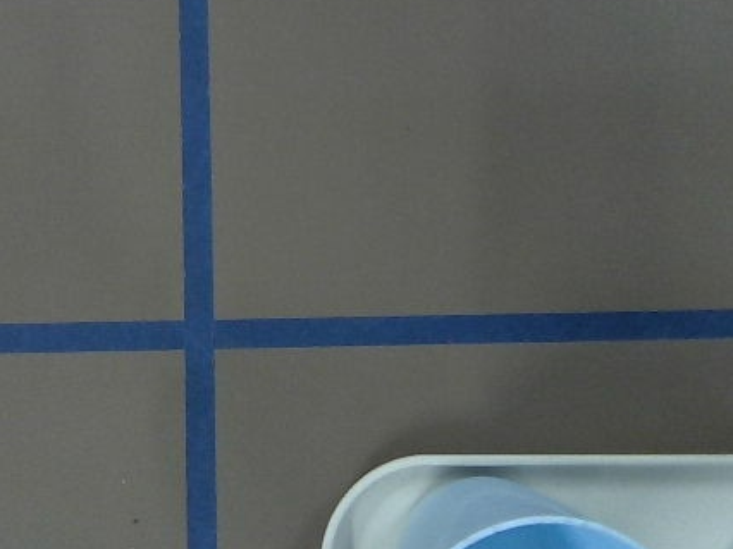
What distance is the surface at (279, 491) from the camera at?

27.1 centimeters

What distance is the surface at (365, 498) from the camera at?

26.6 centimeters

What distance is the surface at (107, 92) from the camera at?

26.9 centimeters

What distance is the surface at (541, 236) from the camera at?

27.8 centimeters

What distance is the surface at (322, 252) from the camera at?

27.3 centimeters

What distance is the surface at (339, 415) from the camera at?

27.2 centimeters

